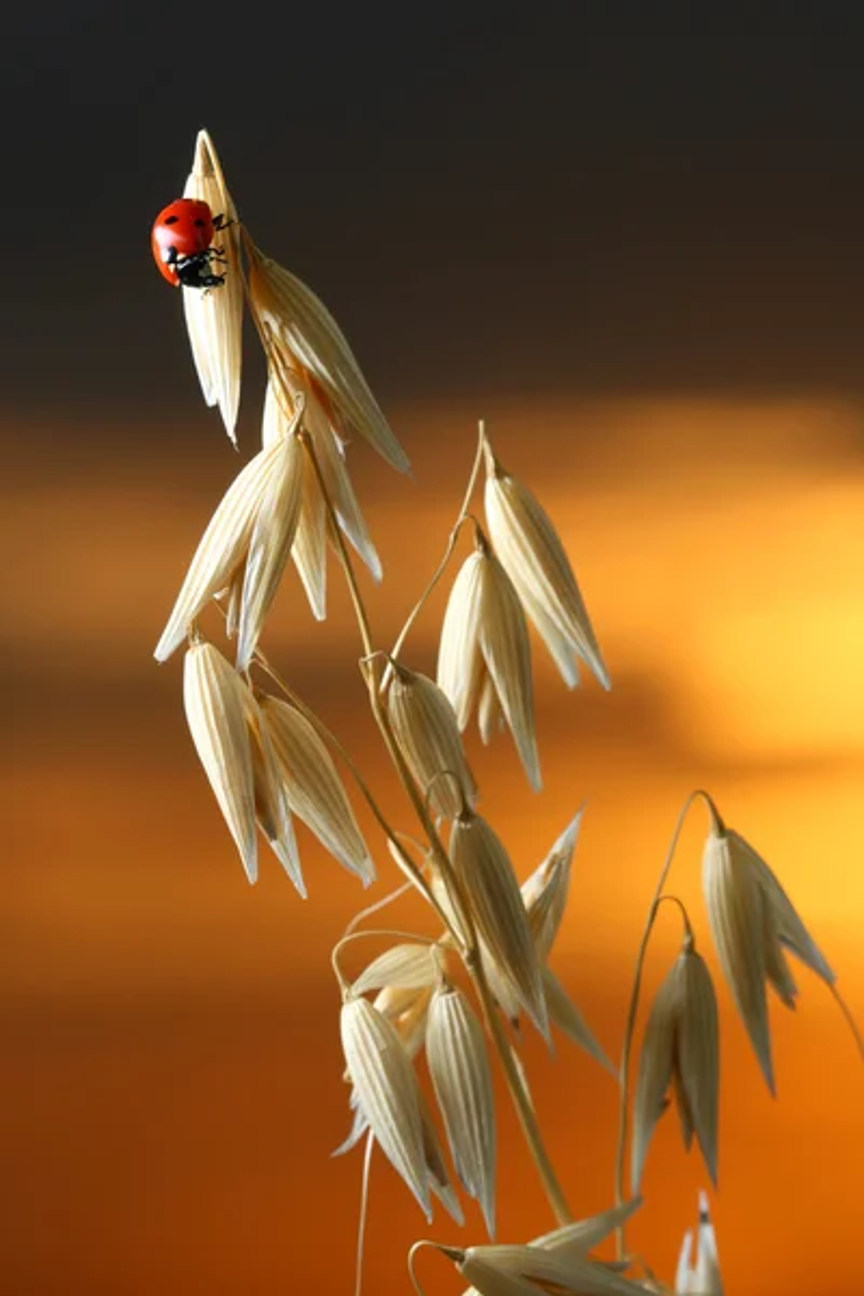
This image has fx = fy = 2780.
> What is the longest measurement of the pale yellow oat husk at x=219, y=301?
2.4 cm.
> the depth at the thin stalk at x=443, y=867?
21.4 cm.
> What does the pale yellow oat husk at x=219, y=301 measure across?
0.5 cm.
